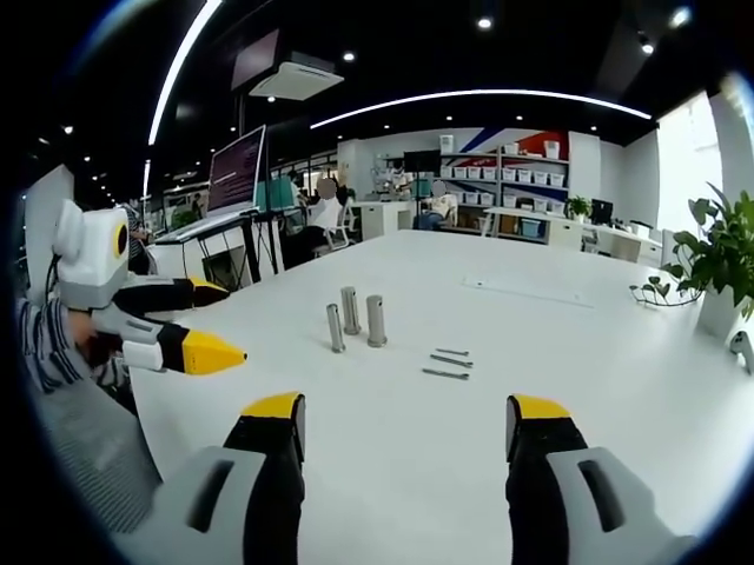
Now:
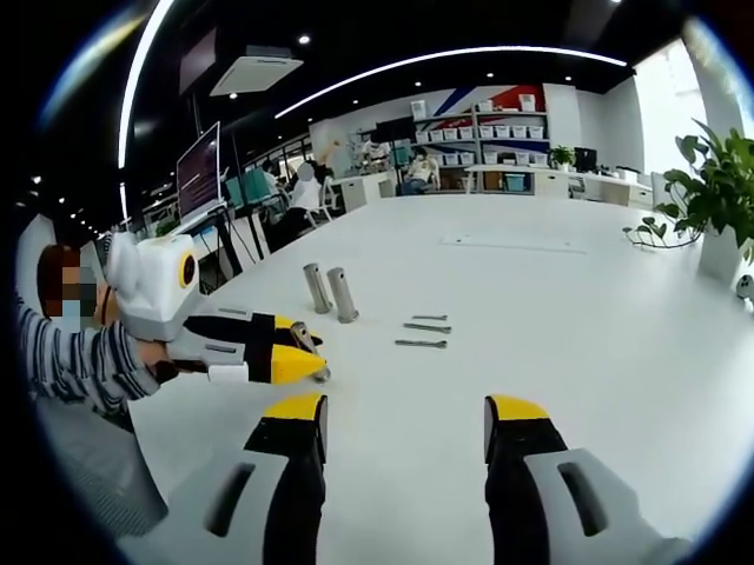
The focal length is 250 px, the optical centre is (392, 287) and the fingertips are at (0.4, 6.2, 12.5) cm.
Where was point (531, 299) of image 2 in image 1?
[542, 345]
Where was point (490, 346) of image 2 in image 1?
[506, 382]
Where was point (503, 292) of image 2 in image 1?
[518, 336]
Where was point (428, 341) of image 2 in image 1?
[451, 373]
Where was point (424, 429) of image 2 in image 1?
[448, 447]
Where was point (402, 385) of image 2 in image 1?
[428, 408]
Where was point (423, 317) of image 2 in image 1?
[447, 351]
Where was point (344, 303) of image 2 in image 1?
[377, 328]
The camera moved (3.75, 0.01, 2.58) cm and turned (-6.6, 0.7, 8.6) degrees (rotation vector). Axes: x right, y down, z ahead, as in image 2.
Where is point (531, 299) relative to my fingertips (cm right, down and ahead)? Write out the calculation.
Same point in image 1: (542, 345)
Lens distortion: too large to triangulate
Depth by eye ≈ 27.3 cm
Right of the camera ≈ 17.2 cm
Down from the camera ≈ 1.5 cm
Offset = (right, down, depth) - fingertips = (17.2, 1.5, 27.3) - (0.4, 6.2, 12.5) = (16.8, -4.7, 14.8) cm
Between the fingers? no
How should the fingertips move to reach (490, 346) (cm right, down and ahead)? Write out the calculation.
Same point in image 1: (506, 382)
Lens distortion: too large to triangulate
Depth by eye ≈ 22.2 cm
Right of the camera ≈ 9.4 cm
Down from the camera ≈ 5.7 cm
Offset = (right, down, depth) - fingertips = (9.4, 5.7, 22.2) - (0.4, 6.2, 12.5) = (9.0, -0.5, 9.7) cm
Between the fingers? no
